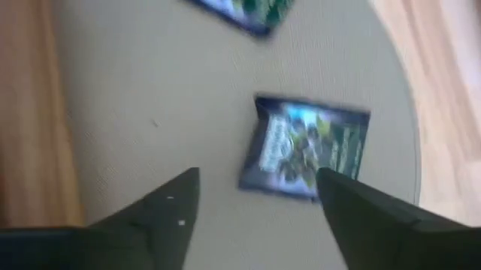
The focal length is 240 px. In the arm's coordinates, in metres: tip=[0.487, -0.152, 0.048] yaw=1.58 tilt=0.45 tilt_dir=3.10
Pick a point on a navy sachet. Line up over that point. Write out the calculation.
Navy sachet: pixel (305, 150)
Where the gripper would land: (253, 172)
Offset right in the image ~ 0.034 m
Offset up in the image ~ 0.015 m
Image right, in the arm's axes = (cos(yaw), sin(yaw)) = (cos(1.58), sin(1.58)) = (-0.009, 1.000)
Image up, in the arm's axes = (-sin(yaw), cos(yaw)) = (-1.000, -0.009)
Move = offset right * image right + offset up * image up = 0.034 * (-0.009, 1.000) + 0.015 * (-1.000, -0.009) = (-0.015, 0.034) m
New position = tip + move = (0.487, -0.152) + (-0.015, 0.034) = (0.472, -0.118) m
Length of the move = sqrt((-0.015)**2 + 0.034**2) = 0.037 m
Lined up before the move (within 0.02 m)? 0.037 >= 0.02, so no
